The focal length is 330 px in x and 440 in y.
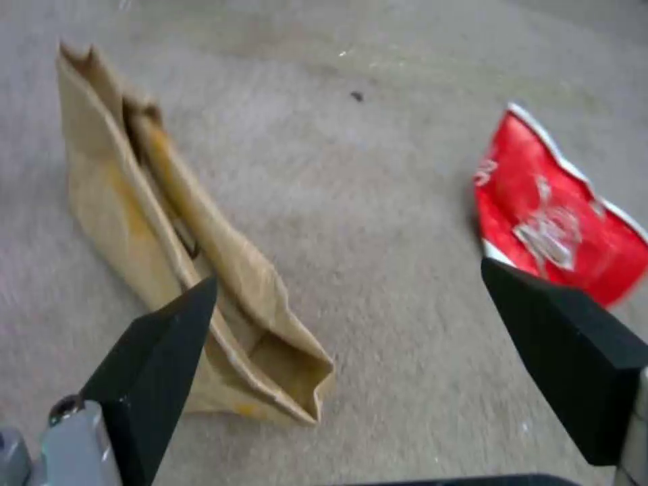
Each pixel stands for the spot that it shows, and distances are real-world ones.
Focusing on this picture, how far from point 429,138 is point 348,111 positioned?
87 millimetres

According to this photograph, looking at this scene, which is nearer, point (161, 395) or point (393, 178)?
point (161, 395)

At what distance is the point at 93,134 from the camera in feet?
0.588

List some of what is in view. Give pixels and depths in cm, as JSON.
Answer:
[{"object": "red-and-white wrapper", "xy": [560, 216], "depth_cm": 27.6}]

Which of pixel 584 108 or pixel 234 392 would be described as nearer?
pixel 234 392

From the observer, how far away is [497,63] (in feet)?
1.434

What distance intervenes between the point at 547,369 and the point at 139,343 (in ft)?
0.362

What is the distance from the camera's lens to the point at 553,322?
0.091 metres

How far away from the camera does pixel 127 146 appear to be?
0.576ft

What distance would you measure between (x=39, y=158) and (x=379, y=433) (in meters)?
0.241

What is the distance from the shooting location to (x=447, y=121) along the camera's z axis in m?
0.351

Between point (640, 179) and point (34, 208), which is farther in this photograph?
point (640, 179)

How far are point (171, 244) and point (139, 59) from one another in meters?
0.143

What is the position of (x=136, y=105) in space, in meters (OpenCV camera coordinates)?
(-0.109, -0.059, 0.193)

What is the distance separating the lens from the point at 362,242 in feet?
0.836

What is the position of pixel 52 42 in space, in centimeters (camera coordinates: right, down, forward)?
(-19.1, -10.5, 23.3)

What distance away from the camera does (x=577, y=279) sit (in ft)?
0.919

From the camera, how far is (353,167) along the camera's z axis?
0.281m
